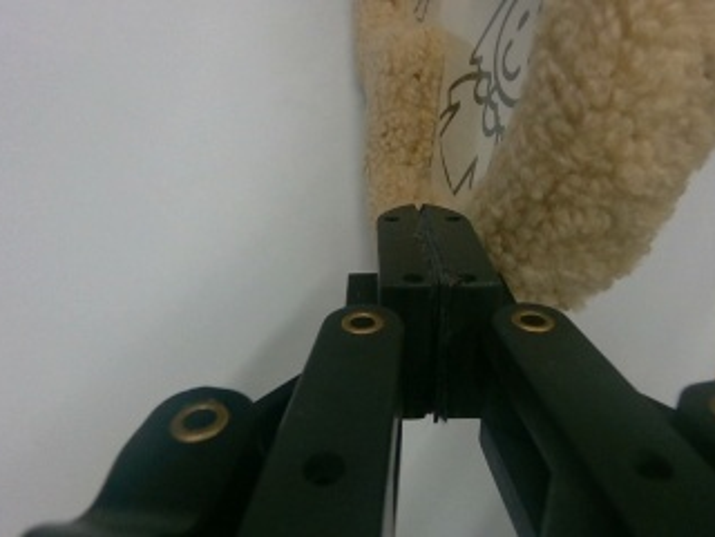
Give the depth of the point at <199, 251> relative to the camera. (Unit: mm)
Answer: about 170 mm
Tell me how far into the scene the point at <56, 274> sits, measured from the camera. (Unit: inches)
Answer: about 6.4 in
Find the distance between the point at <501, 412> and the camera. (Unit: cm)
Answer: about 8.0 cm
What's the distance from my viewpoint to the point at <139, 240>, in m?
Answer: about 0.171 m
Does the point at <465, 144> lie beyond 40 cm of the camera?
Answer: no
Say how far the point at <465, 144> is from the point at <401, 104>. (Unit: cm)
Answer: about 3.1 cm
